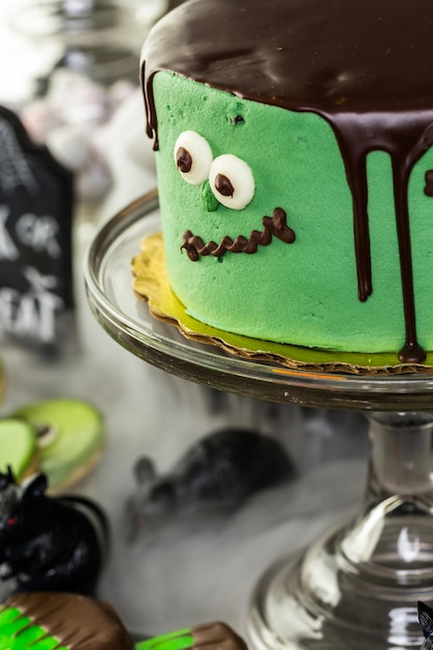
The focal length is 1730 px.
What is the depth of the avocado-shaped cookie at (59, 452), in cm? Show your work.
Opposite edges: (28, 404), (69, 487)
Actual size ≈ 5.4 cm
Size in the image = √((69 - 28)² + (487 - 404)²) = 93 px
Distance from the camera = focal length · actual size / size in the image = 1730 · 5.4 / 93 = 100.5 cm
